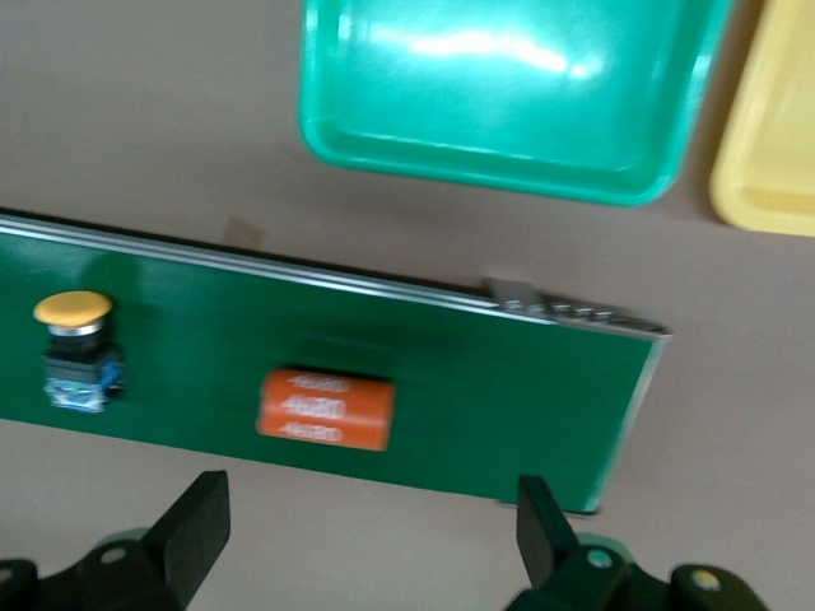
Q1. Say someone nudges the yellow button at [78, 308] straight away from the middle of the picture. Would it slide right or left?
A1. Left

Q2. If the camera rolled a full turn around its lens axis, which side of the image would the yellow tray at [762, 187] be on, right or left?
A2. Right

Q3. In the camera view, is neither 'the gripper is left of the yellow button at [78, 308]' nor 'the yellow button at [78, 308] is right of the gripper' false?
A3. No

